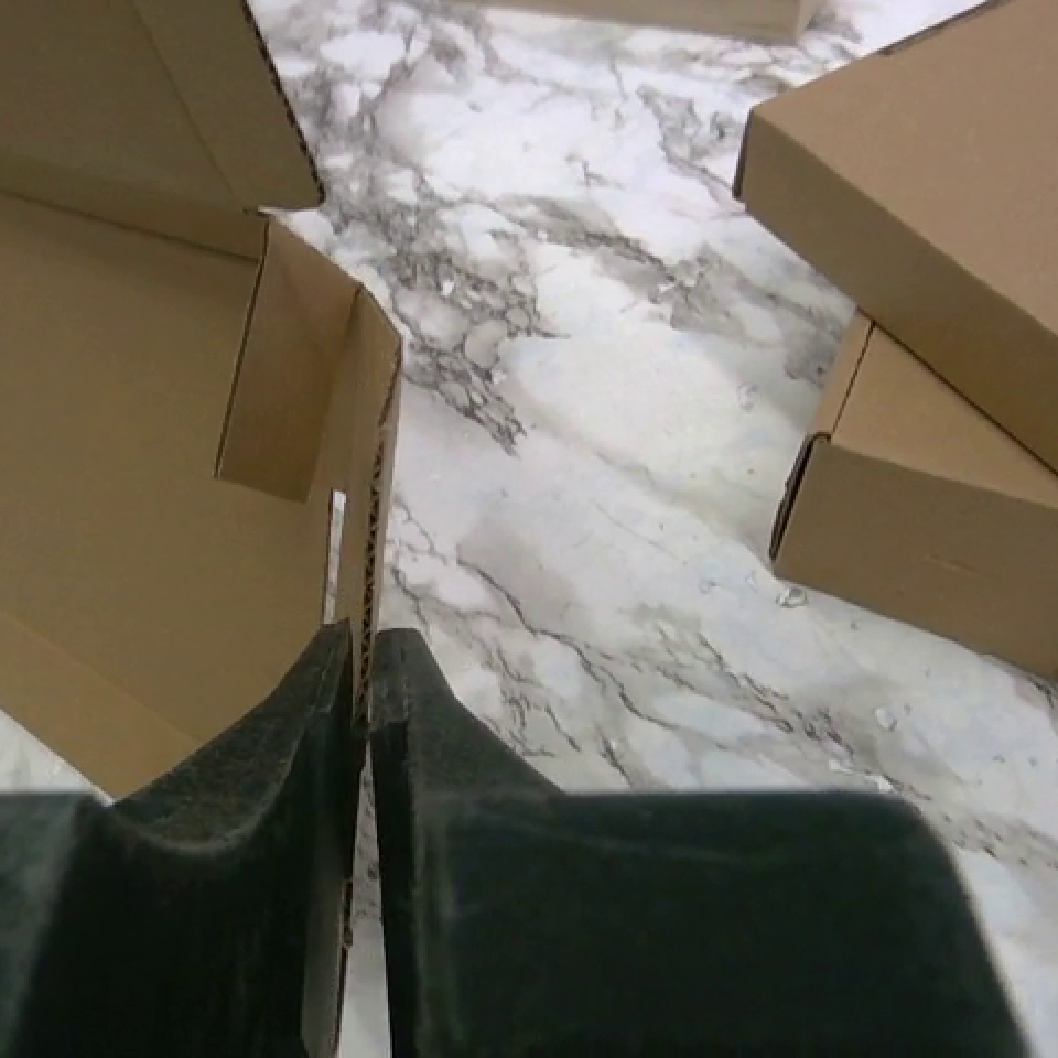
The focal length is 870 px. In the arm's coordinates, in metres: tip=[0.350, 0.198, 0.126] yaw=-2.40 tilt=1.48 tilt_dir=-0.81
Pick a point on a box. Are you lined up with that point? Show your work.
Box: at (918, 516)
Where the gripper would land if lowered vertically: (442, 825)
Gap right in the image ≈ 0.126 m
Gap up in the image ≈ 0.054 m
Image right, in the arm's axes = (cos(yaw), sin(yaw)) = (cos(-2.40), sin(-2.40)) = (-0.737, -0.675)
Image up, in the arm's axes = (-sin(yaw), cos(yaw)) = (0.675, -0.737)
Move = gap right · image right + gap up · image up = 0.126 · (-0.737, -0.675) + 0.054 · (0.675, -0.737) = (-0.056, -0.125) m
New position = tip + move = (0.350, 0.198) + (-0.056, -0.125) = (0.294, 0.073) m
Length of the move = √((-0.056)² + (-0.125)²) = 0.137 m
Lined up (within 0.02 m)? 0.137 ≥ 0.02, so no
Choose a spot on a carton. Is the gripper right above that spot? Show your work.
Carton: at (27, 329)
Where the gripper would land if lowered vertically: (442, 825)
Gap right in the image ≈ -0.083 m
Gap up in the image ≈ 0.088 m
Image right, in the arm's axes = (cos(yaw), sin(yaw)) = (cos(-2.40), sin(-2.40)) = (-0.737, -0.675)
Image up, in the arm's axes = (-sin(yaw), cos(yaw)) = (0.675, -0.737)
Move = gap right · image right + gap up · image up = -0.083 · (-0.737, -0.675) + 0.088 · (0.675, -0.737) = (0.121, -0.009) m
New position = tip + move = (0.350, 0.198) + (0.121, -0.009) = (0.471, 0.189) m
Length of the move = √(0.121² + (-0.009)²) = 0.121 m
Lined up (within 0.02 m)? 0.121 ≥ 0.02, so no
